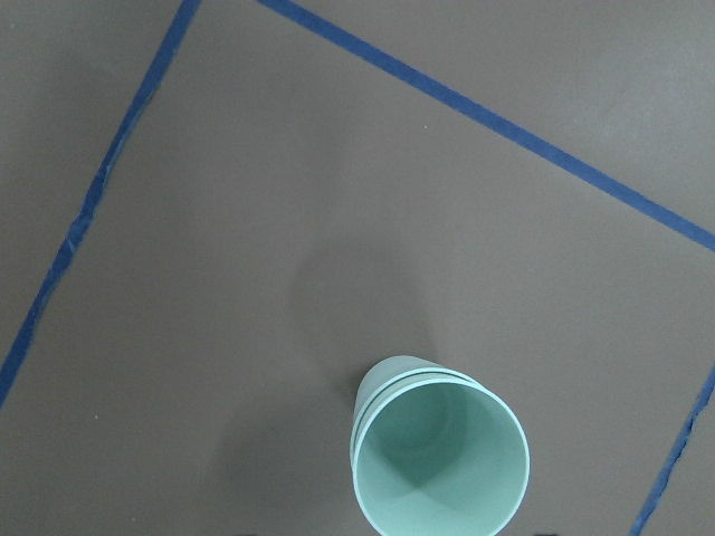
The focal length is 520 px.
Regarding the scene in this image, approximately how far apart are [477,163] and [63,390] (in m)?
0.281

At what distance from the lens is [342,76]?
0.309 meters

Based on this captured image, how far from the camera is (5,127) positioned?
0.964 ft

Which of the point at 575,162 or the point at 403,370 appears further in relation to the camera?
the point at 575,162

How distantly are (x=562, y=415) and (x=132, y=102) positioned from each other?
1.059 feet

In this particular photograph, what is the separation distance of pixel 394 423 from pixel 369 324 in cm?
6.2

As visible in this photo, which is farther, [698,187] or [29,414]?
[698,187]

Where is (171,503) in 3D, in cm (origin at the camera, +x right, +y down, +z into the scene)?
(-11.2, 13.9, 31.1)

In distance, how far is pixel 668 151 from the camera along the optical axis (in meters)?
0.329

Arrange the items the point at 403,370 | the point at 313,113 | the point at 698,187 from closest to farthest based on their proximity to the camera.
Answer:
the point at 403,370, the point at 313,113, the point at 698,187

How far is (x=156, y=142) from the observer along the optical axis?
0.990 feet

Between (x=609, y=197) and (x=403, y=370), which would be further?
(x=609, y=197)

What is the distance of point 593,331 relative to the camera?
329mm

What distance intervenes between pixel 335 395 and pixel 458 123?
18.2cm

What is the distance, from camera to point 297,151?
1.013 ft

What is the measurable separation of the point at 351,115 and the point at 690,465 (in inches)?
12.32

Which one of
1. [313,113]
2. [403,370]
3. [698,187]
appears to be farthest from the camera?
[698,187]

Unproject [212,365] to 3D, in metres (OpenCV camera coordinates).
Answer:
(-0.087, 0.056, 0.310)

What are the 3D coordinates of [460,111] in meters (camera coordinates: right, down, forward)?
(0.062, -0.097, 0.315)

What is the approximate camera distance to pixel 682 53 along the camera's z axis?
32.7 cm

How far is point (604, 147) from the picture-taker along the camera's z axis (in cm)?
32.5

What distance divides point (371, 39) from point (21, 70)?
20.1cm

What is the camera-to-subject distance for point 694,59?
328mm
